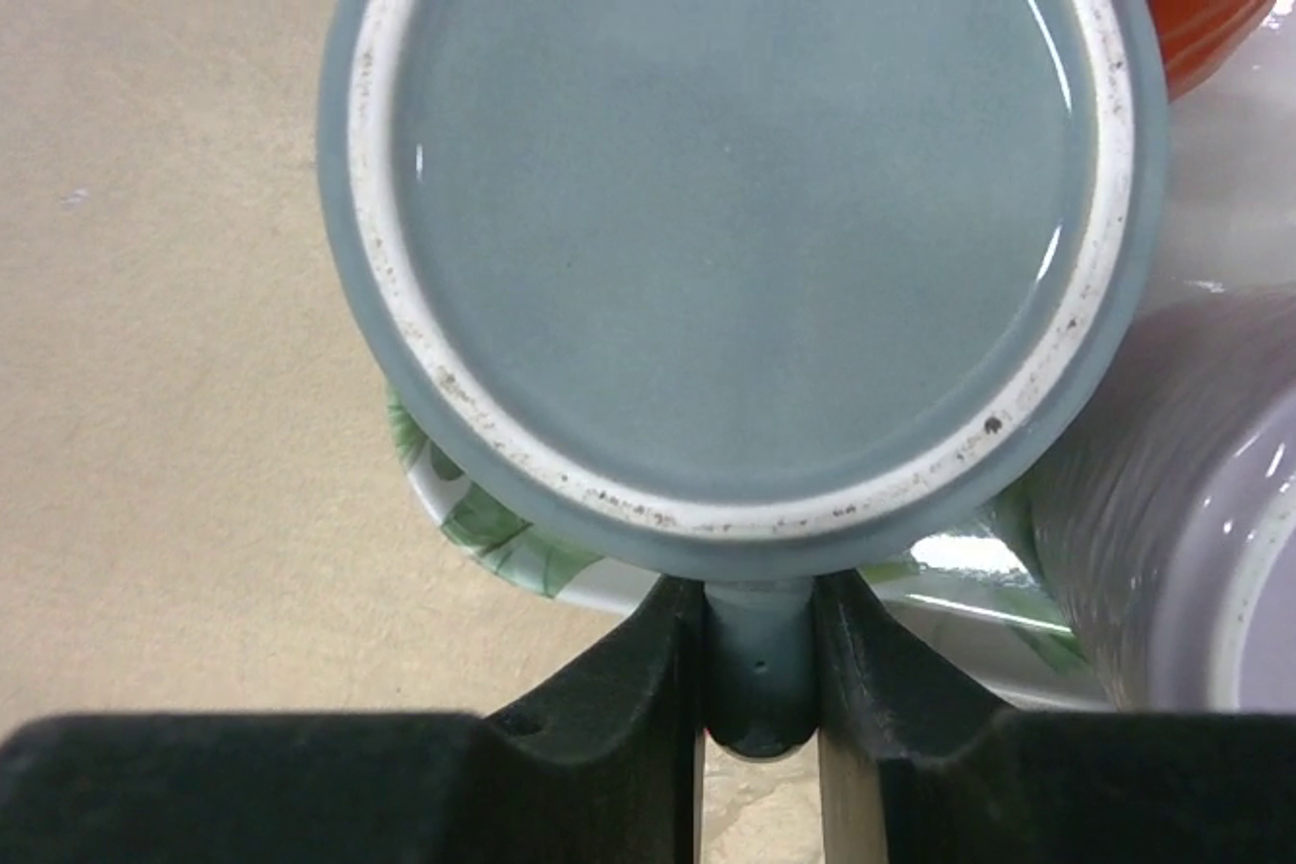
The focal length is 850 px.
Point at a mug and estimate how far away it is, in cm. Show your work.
Pixel: (742, 233)
Opposite edges: (390, 378), (1097, 378)
Size in the image = 1097 − 390 = 707 px
Actual size ≈ 8.2 cm
Distance = focal length × actual size / size in the image = 850 × 8.2 / 707 = 9.9 cm
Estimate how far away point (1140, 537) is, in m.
0.123
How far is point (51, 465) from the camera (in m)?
0.199
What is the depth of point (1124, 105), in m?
0.093
